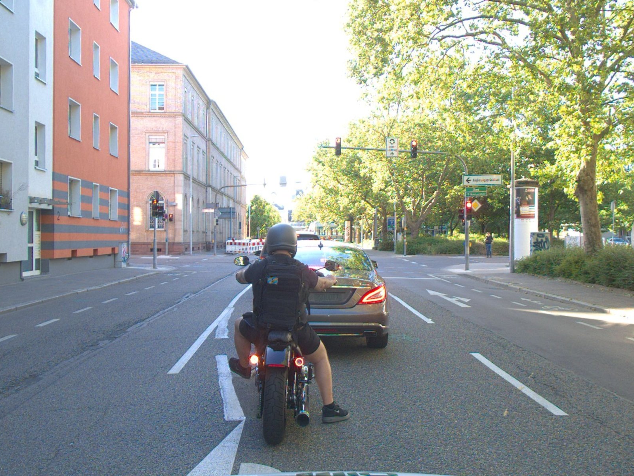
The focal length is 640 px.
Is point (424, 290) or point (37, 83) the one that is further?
point (37, 83)

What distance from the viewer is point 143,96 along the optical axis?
48003mm

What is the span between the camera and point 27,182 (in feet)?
64.1

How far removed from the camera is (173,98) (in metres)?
48.1

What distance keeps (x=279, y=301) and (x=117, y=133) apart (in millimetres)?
26519

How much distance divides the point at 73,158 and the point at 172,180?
24638 millimetres

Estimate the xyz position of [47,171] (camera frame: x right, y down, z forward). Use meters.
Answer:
(-8.95, -2.10, 21.18)

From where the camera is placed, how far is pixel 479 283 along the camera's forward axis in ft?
73.7

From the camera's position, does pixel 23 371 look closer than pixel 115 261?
Yes

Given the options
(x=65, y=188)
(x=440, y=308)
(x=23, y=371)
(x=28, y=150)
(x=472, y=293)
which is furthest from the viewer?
(x=65, y=188)

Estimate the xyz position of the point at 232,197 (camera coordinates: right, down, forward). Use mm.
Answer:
(-10326, -4734, 78365)

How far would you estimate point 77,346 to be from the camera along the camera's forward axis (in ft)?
30.5

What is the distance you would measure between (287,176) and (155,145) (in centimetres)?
1057

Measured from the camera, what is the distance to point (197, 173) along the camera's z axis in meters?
56.2

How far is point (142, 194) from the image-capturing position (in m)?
48.0

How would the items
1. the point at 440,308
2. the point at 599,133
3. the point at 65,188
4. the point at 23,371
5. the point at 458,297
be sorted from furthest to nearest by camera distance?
the point at 65,188, the point at 599,133, the point at 458,297, the point at 440,308, the point at 23,371

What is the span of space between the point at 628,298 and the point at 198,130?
144ft

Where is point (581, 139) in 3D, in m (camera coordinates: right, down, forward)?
(8.36, -2.99, 20.28)

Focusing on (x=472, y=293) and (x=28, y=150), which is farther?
(x=28, y=150)

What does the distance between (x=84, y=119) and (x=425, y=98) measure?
13862 mm

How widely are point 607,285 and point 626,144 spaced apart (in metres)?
9.94

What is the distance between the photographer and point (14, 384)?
687 cm

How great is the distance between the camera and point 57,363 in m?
8.03
